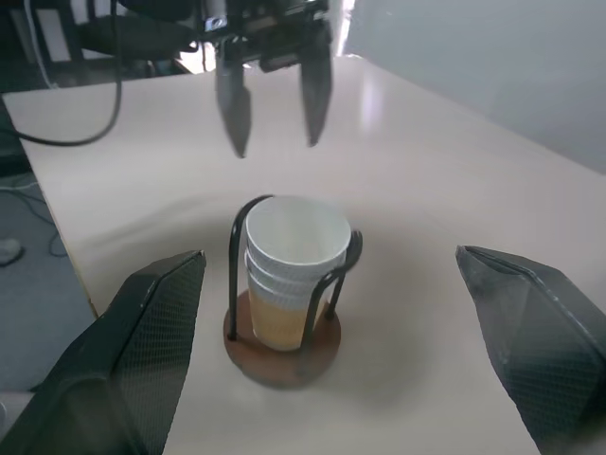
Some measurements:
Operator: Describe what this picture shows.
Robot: A robot gripper's dark fingers frame a light tabletop holding a stack of paper cups in a stand with a round brown base and dark upright rods, while another two-fingered gripper hangs blurred in the background.
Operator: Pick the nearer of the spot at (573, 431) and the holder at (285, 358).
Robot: the spot at (573, 431)
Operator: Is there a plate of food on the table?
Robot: No, there is no plate of food on the table.
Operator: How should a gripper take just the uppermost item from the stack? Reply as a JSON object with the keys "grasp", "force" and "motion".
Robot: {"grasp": "pinch the rim of the top paper cup, keeping clear of the upright rods", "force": "gentle, so the paper does not crumple", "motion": "lift slowly straight up so the cups below stay in place"}
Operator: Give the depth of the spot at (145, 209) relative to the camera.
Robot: 0.436 m
